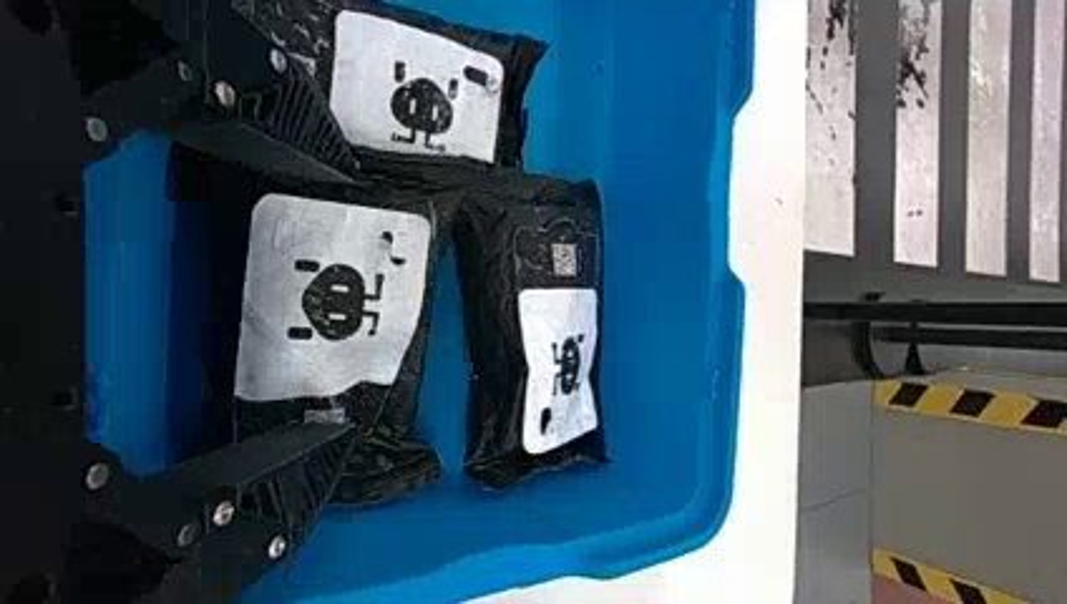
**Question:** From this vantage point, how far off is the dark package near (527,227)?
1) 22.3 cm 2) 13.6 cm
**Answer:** 1

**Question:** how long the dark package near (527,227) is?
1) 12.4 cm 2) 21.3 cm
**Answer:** 1

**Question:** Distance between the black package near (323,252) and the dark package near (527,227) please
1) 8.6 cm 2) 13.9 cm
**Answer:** 1

